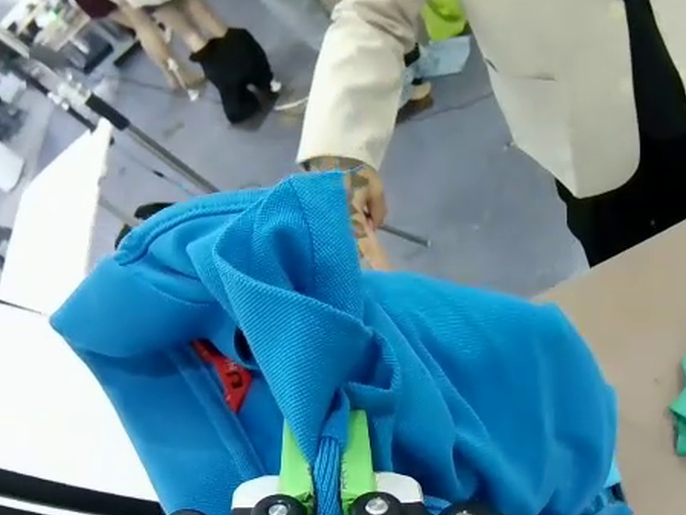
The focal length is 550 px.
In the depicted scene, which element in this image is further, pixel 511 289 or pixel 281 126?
pixel 281 126

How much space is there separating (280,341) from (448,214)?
189.7 cm

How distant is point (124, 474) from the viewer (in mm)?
841

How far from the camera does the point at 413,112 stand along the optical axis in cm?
230.4

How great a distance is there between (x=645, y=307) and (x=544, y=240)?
109.2 centimetres

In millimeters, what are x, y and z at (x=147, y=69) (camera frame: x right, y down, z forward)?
(-1563, -1527, 4114)

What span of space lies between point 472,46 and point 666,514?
2.167 m

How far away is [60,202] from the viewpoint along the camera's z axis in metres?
1.778

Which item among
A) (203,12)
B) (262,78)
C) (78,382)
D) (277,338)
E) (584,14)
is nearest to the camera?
(277,338)

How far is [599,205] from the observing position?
88.0 cm

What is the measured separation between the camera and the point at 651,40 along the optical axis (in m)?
0.594

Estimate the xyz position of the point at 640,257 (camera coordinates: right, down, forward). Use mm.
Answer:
(409, -6, 689)

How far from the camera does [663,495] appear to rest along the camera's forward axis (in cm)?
54.1

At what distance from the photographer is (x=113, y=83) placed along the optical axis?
173.28 inches

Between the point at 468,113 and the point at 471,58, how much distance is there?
0.321 m

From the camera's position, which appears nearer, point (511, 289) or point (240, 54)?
point (511, 289)

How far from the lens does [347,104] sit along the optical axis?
58.7 centimetres

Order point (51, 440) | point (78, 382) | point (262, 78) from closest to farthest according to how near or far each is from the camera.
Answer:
point (51, 440) → point (78, 382) → point (262, 78)

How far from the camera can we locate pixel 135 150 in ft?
11.557

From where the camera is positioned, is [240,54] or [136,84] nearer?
[240,54]

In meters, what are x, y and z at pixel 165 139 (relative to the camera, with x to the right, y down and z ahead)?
(-1.121, -0.757, 3.360)

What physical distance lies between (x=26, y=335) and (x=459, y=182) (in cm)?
151.9

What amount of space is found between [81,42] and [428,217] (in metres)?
4.031
